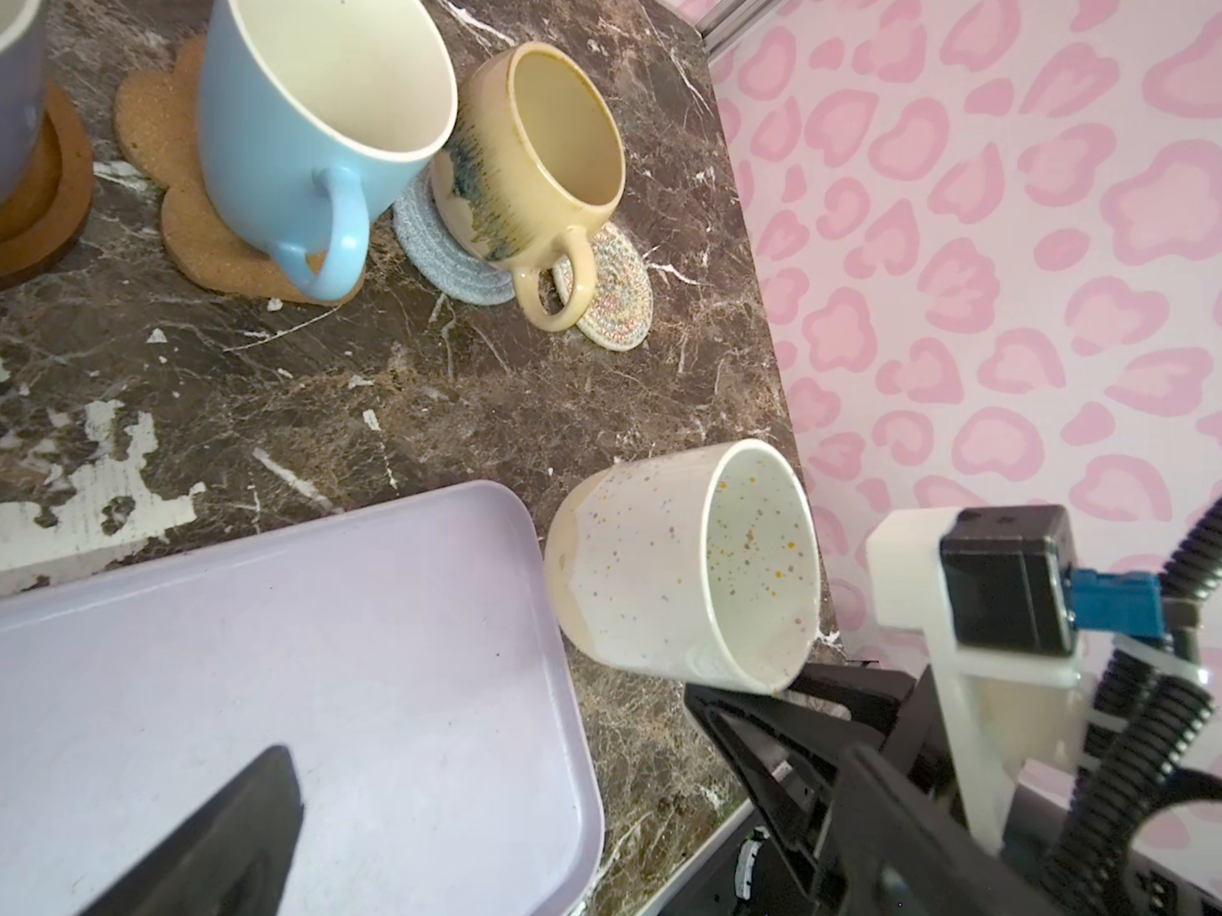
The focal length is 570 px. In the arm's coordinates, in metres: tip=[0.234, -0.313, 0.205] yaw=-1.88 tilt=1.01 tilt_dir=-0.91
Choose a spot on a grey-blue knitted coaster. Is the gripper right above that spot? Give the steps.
Grey-blue knitted coaster: at (468, 279)
Where the gripper would land: (239, 704)
Offset right in the picture ≈ 0.092 m
Offset up in the picture ≈ 0.221 m
Picture right, in the arm's axes = (cos(yaw), sin(yaw)) = (cos(-1.88), sin(-1.88)) = (-0.304, -0.953)
Picture up, in the arm's axes = (-sin(yaw), cos(yaw)) = (0.953, -0.304)
Move = offset right × picture right + offset up × picture up = 0.092 × (-0.304, -0.953) + 0.221 × (0.953, -0.304) = (0.183, -0.155) m
Goal = tip + move = (0.234, -0.313) + (0.183, -0.155) = (0.417, -0.468) m
Length of the move = √(0.183² + (-0.155)²) = 0.240 m
Lined up (within 0.02 m)? 0.240 ≥ 0.02, so no
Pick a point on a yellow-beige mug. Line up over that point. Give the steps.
Yellow-beige mug: at (529, 167)
Where the gripper would land: (239, 704)
Offset right in the picture ≈ 0.071 m
Offset up in the picture ≈ 0.228 m
Picture right, in the arm's axes = (cos(yaw), sin(yaw)) = (cos(-1.88), sin(-1.88)) = (-0.304, -0.953)
Picture up, in the arm's axes = (-sin(yaw), cos(yaw)) = (0.953, -0.304)
Move = offset right × picture right + offset up × picture up = 0.071 × (-0.304, -0.953) + 0.228 × (0.953, -0.304) = (0.196, -0.137) m
Goal = tip + move = (0.234, -0.313) + (0.196, -0.137) = (0.430, -0.450) m
Length of the move = √(0.196² + (-0.137)²) = 0.239 m
Lined up already (within 0.02 m)? 0.239 ≥ 0.02, so no
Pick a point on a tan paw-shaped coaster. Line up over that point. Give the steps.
Tan paw-shaped coaster: at (221, 262)
Where the gripper would land: (239, 704)
Offset right in the picture ≈ -0.034 m
Offset up in the picture ≈ 0.177 m
Picture right, in the arm's axes = (cos(yaw), sin(yaw)) = (cos(-1.88), sin(-1.88)) = (-0.304, -0.953)
Picture up, in the arm's axes = (-sin(yaw), cos(yaw)) = (0.953, -0.304)
Move = offset right × picture right + offset up × picture up = -0.034 × (-0.304, -0.953) + 0.177 × (0.953, -0.304) = (0.179, -0.021) m
Goal = tip + move = (0.234, -0.313) + (0.179, -0.021) = (0.413, -0.334) m
Length of the move = √(0.179² + (-0.021)²) = 0.180 m
Lined up already (within 0.02 m)? 0.180 ≥ 0.02, so no
